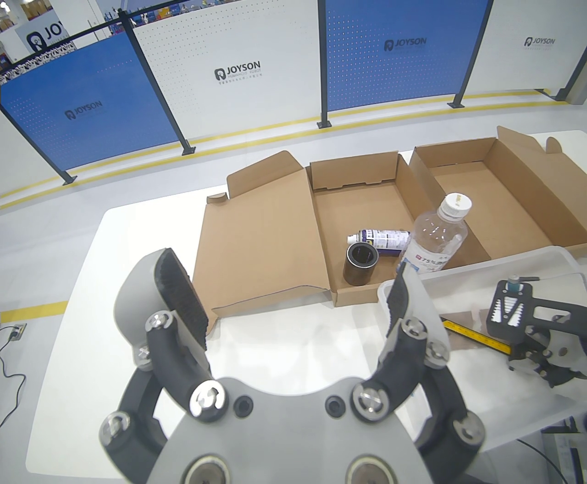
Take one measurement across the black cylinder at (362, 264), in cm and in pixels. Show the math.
Physical span ≈ 4.6 cm
Edge pixels: (345, 259), (373, 268)
Span in the image = sqrt((373 - 345)^2 + (268 - 259)^2) = 29 px
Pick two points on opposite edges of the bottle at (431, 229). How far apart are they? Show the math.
Physical span ≈ 6.3 cm
Edge pixels: (415, 221), (461, 243)
Span in the image = sqrt((461 - 415)^2 + (243 - 221)^2) = 51 px
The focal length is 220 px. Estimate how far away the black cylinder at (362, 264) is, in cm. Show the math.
Depth = focal length * physical span / span in the image = 220 * 4.6 / 29 = 34.9 cm
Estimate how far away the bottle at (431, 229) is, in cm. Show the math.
Depth = focal length * physical span / span in the image = 220 * 6.3 / 51 = 27.2 cm
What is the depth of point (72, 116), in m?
1.910
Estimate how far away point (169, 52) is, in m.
1.664
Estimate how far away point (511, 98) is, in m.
2.196
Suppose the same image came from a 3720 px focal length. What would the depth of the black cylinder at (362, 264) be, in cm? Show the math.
Depth = focal length * physical span / span in the image = 3720 * 4.6 / 29 = 590.1 cm
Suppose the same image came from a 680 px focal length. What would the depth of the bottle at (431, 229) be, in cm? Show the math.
Depth = focal length * physical span / span in the image = 680 * 6.3 / 51 = 84.0 cm
